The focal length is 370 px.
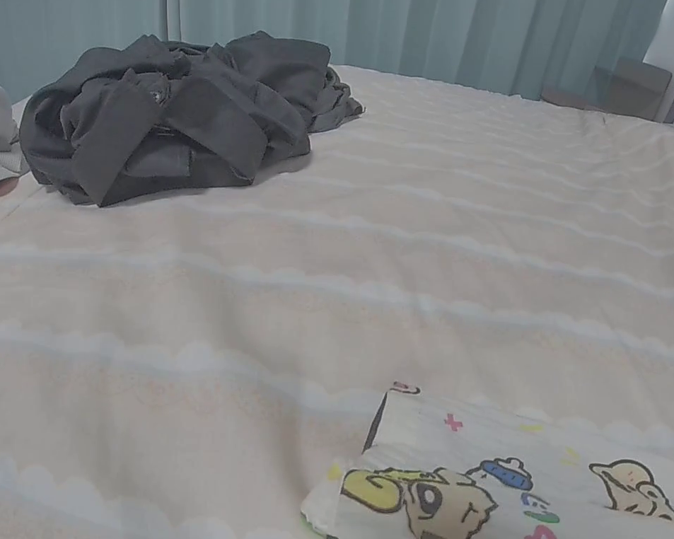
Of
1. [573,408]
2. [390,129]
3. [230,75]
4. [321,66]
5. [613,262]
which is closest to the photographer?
[573,408]

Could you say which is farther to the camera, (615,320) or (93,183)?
(93,183)

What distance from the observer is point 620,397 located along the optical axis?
15.6cm

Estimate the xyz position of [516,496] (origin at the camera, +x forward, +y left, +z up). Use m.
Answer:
(0.093, -0.056, -0.072)

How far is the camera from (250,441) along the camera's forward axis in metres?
0.140

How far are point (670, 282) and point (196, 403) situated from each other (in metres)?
0.381

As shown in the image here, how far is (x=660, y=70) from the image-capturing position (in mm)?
930

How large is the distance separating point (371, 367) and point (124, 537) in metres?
0.130

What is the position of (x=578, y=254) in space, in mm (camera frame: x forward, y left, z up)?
(275, -205, 20)

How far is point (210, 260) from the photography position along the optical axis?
24.4 cm

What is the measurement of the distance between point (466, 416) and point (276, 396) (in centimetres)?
8.4

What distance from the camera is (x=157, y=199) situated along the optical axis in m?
0.320

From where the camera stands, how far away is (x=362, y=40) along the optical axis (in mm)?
1203

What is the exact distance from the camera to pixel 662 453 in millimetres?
125

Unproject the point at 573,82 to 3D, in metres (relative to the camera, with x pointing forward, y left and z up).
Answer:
(1.250, -0.900, 0.812)

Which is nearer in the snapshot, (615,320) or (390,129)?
(615,320)

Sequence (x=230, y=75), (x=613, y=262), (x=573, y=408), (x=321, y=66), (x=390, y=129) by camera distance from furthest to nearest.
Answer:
(x=390, y=129) → (x=321, y=66) → (x=230, y=75) → (x=613, y=262) → (x=573, y=408)

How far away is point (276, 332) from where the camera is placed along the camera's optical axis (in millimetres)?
193

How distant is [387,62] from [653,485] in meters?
1.403

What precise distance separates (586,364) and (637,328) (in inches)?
2.89

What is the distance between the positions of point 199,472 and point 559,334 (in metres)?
0.208

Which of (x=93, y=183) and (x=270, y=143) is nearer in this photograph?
(x=93, y=183)

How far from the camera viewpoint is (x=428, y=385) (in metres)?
0.166
